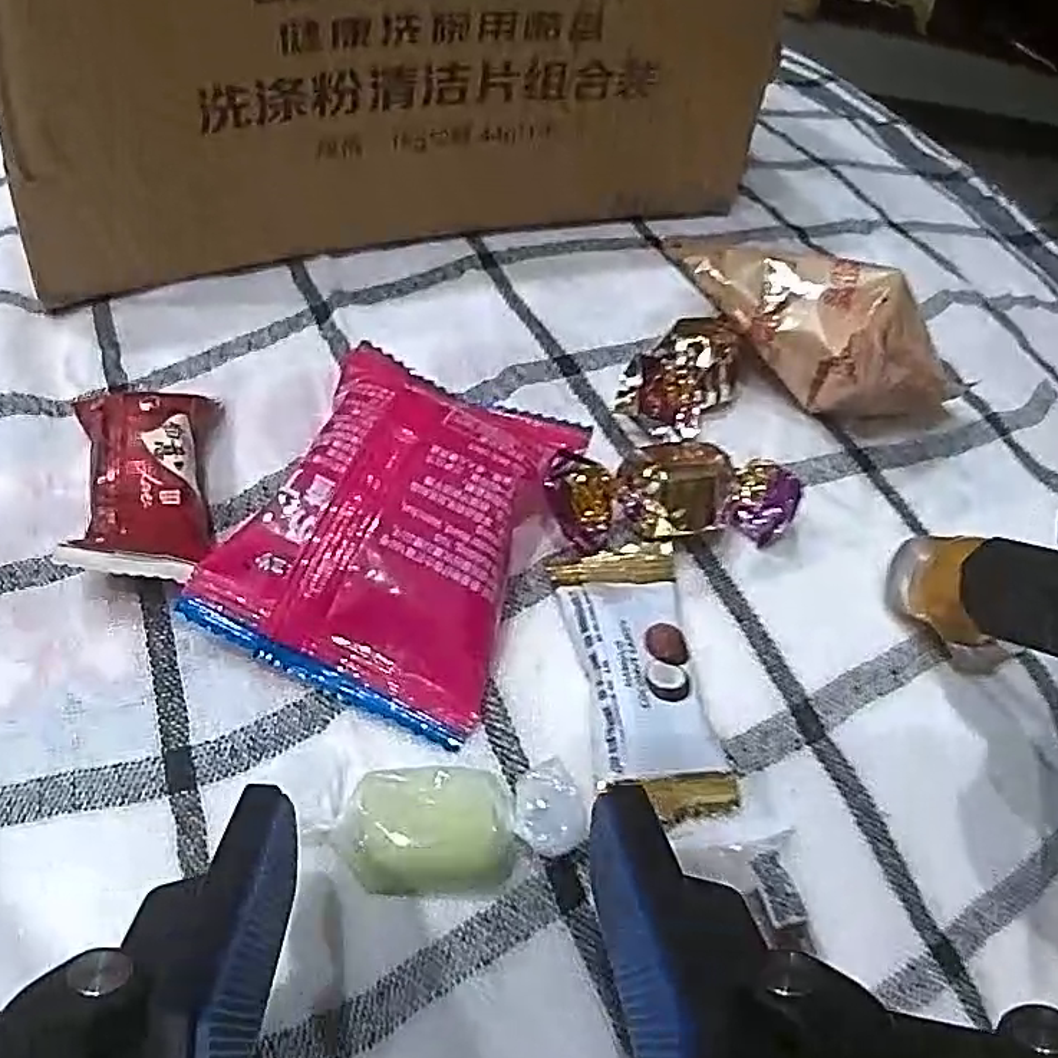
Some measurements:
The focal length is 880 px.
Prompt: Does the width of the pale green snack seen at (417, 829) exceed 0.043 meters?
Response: no

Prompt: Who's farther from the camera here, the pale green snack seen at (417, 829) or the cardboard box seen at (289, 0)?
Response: the cardboard box

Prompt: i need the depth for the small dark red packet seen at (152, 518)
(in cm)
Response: 16.1 centimeters

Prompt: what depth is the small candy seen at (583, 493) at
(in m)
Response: 0.175 meters

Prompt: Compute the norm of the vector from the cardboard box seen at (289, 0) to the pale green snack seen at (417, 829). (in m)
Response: 0.187 meters

